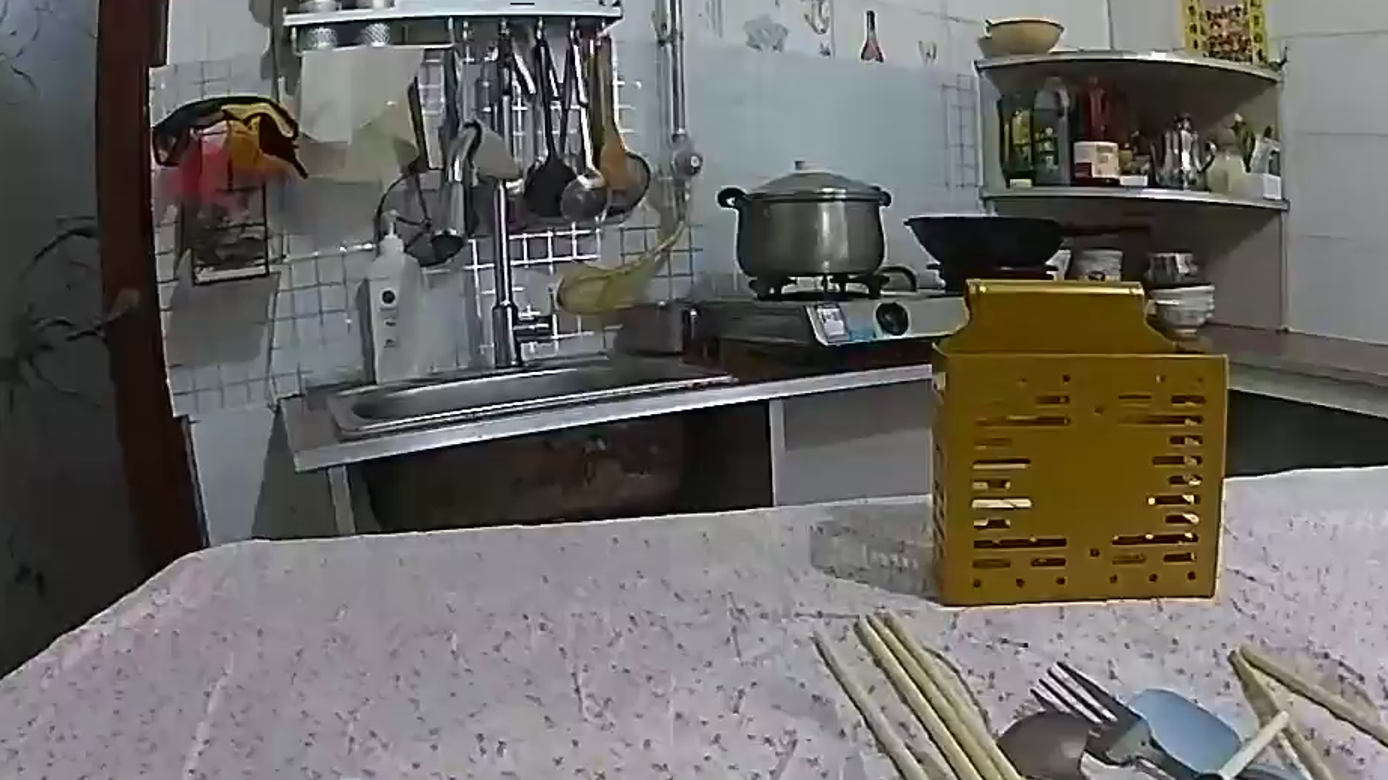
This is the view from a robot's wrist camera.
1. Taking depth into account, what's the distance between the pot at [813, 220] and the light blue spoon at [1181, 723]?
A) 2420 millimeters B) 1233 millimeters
B)
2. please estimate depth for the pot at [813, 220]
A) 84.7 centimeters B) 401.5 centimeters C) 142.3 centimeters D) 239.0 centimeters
C)
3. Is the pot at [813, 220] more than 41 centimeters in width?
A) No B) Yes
A)
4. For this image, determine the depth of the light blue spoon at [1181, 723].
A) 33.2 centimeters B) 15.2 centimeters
A)
